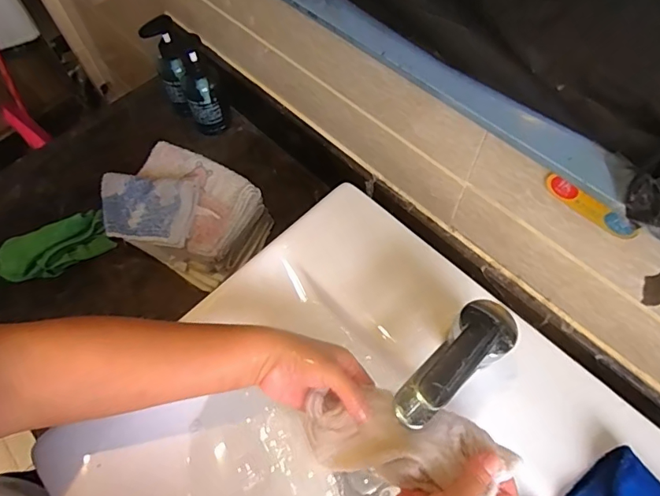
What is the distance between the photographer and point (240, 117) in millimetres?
792

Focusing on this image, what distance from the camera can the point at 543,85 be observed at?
329mm

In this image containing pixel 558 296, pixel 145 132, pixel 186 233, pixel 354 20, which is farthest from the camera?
pixel 145 132

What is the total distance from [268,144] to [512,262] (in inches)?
16.80

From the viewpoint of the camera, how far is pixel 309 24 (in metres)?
0.520

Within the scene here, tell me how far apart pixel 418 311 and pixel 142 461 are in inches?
12.07

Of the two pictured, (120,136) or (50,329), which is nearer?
(50,329)

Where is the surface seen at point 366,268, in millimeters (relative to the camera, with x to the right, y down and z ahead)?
(41, 22, 539)

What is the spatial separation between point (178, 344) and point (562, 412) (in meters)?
0.350

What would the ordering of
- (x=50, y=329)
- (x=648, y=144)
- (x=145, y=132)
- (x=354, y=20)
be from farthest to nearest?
(x=145, y=132), (x=354, y=20), (x=50, y=329), (x=648, y=144)

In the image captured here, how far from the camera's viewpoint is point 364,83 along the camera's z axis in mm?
506

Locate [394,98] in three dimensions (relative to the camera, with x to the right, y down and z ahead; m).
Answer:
(0.068, -0.158, 0.492)

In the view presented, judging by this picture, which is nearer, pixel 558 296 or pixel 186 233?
pixel 558 296

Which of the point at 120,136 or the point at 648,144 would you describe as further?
the point at 120,136

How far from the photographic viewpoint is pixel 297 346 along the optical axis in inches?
16.94

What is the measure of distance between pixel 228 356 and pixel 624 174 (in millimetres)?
334

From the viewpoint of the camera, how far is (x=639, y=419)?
17.85 inches

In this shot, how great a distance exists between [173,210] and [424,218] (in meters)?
0.318

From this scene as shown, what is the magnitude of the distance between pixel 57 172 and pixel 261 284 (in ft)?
1.557

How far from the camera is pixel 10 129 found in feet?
5.266

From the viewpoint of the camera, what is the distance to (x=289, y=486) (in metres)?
0.473

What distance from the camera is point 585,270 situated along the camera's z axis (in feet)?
1.515

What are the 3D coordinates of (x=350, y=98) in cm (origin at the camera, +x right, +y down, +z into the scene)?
(2.4, -17.3, 53.5)
